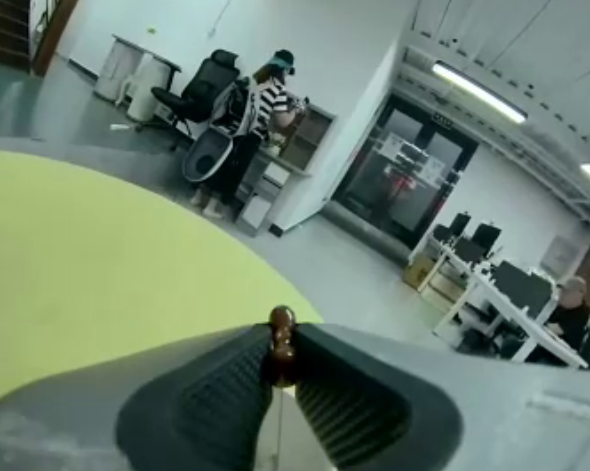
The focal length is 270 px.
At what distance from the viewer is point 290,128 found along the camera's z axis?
244.7 centimetres

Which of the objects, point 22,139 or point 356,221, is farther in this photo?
point 356,221

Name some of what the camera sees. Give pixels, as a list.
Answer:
- spoon (279, 331)

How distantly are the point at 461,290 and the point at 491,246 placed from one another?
92.5 cm

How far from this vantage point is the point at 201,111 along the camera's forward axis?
7.841ft

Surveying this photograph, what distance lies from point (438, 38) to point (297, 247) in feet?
9.62

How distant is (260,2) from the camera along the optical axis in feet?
7.42

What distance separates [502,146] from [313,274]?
3695 millimetres

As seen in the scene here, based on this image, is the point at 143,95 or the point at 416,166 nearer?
the point at 143,95

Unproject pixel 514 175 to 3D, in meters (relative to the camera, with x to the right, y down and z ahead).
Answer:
(3.784, -0.876, 3.875)

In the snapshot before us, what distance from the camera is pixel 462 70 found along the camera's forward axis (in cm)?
251.0

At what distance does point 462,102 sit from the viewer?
329.7 cm

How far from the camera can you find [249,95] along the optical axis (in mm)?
1828

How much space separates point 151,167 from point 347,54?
2.12 meters

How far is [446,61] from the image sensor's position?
99.55 inches

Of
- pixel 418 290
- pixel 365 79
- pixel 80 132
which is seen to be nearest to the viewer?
pixel 80 132

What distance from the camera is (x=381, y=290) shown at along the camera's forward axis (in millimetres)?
3037

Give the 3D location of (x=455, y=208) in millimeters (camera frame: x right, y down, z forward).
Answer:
(2717, -372, 4215)
